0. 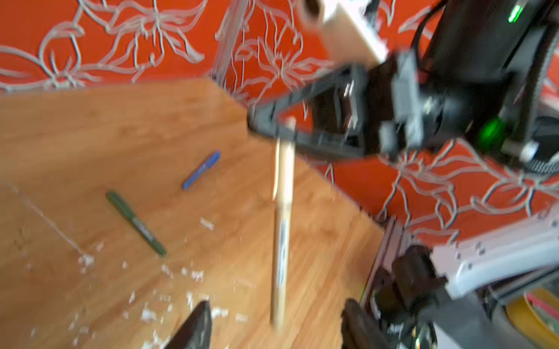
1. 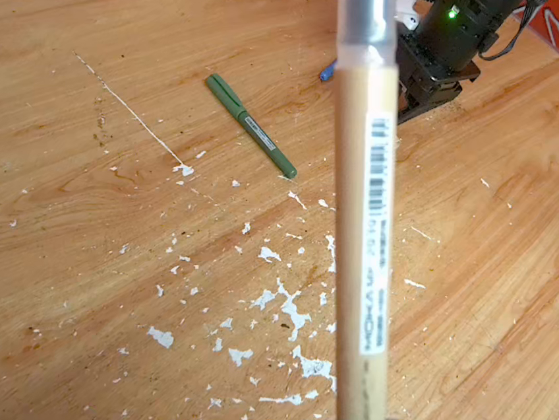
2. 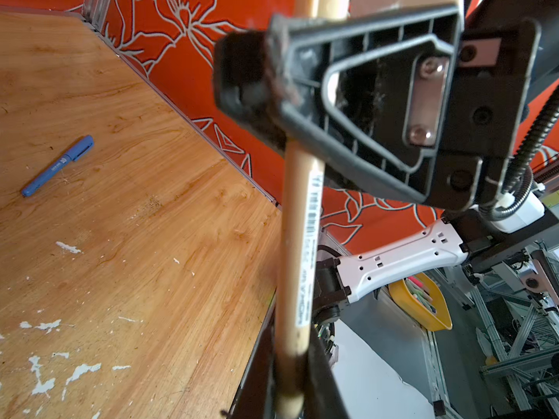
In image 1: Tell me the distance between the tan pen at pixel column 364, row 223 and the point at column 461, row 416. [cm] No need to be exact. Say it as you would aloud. Thirty-one centimetres
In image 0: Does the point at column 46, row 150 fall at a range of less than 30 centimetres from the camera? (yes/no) No
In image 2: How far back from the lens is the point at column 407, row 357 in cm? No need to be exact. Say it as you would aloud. Sixty-nine centimetres
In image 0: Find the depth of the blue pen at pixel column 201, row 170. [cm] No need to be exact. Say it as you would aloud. Fifty-three centimetres
